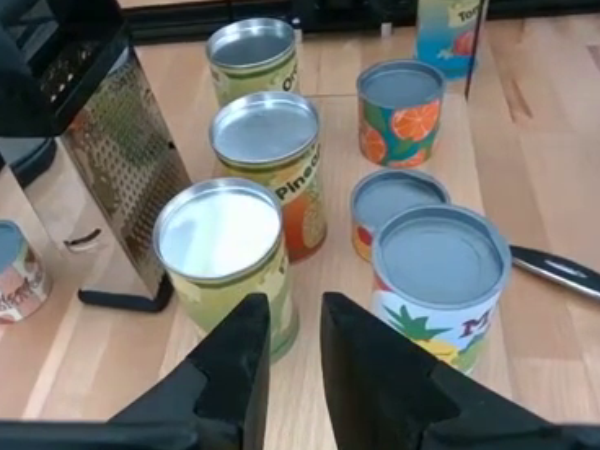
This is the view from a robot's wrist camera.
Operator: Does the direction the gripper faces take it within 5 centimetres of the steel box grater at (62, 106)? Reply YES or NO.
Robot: NO
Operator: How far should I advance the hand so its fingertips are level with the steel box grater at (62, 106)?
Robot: Approx. 20.4 centimetres.
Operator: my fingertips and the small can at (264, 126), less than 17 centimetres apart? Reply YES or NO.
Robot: NO
